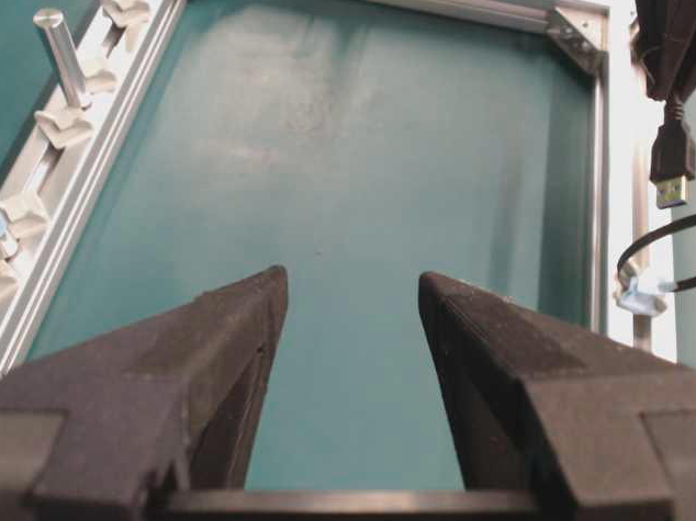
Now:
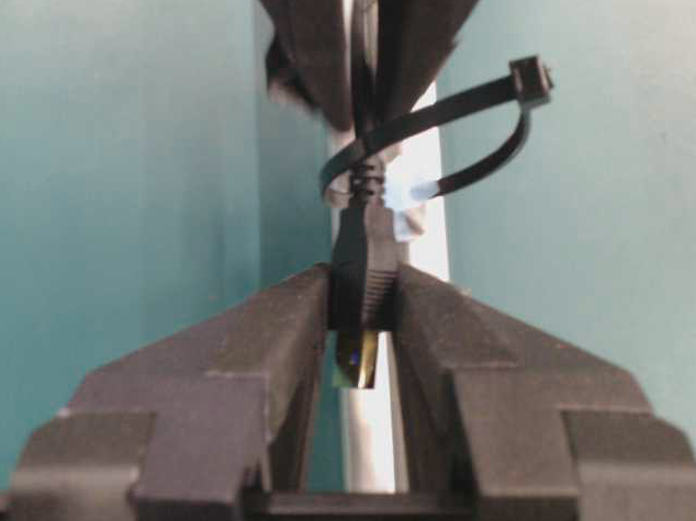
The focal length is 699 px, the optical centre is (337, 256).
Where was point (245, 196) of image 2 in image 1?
[530, 282]
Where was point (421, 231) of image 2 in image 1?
[661, 310]
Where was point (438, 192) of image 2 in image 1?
[677, 288]
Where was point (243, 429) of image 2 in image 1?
on the gripper
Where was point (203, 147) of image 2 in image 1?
[507, 248]
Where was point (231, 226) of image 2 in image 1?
[519, 297]
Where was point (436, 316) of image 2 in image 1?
on the gripper
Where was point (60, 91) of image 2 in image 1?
[425, 198]
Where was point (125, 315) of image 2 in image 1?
hidden
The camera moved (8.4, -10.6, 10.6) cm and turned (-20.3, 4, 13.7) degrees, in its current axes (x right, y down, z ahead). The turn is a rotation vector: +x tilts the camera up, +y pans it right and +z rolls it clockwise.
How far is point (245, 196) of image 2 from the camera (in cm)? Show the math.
Match in image 1: (530, 282)
Lens distortion: small
Without the rotation = (530, 282) rotated by (20.3, -4, -13.7) degrees = (459, -13)
Disparity in x = 459 - 245 = 214 px
Pixels from centre = 459 - 337 = 122 px
Depth = (focal length * move right - pixels from centre * move ahead) / disparity = (699 * 8.4 - 122 * 10.6) / 214 = (5871.6 - 1293.2) / 214 = 4578.4 / 214 = 21.4 cm
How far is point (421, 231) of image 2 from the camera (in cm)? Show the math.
Match in image 1: (661, 310)
Lens distortion: small
Without the rotation = (661, 310) rotated by (20.3, -4, -13.7) degrees = (593, -15)
Disparity in y = -15 - 231 = -246 px
Pixels from centre = -15 - 256 = -271 px
Depth = (focal length * move down - pixels from centre * move ahead) / disparity = (699 * (-10.6) - (-271) * 10.6) / (-246) = (-7409.4 - (-2872.6)) / (-246) = -4536.8 / (-246) = 18.4 cm
